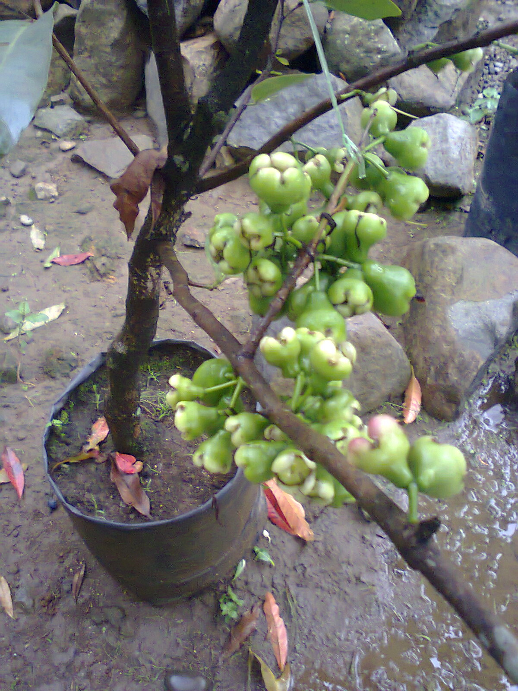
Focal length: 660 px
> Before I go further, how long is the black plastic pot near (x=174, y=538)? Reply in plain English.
The actual length of the black plastic pot near (x=174, y=538) is close to 36.6 cm.
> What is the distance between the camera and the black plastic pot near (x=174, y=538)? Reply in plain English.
The distance from the camera to the black plastic pot near (x=174, y=538) is 94.7 cm.
